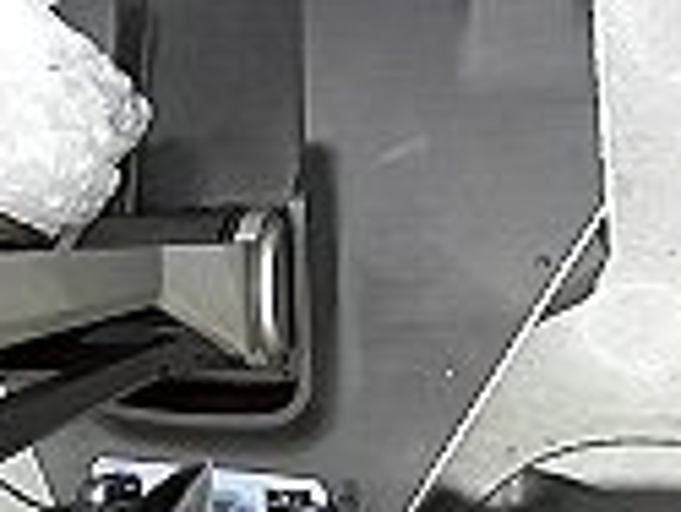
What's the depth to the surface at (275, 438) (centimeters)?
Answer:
About 38.7 cm
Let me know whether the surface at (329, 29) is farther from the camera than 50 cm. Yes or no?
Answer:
No
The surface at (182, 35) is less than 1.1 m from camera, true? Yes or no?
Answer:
Yes
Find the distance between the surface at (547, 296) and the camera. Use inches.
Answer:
About 14.3 in
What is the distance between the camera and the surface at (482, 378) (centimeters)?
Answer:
About 36.1 cm
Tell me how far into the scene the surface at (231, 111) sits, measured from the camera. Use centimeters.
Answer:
About 45.2 cm
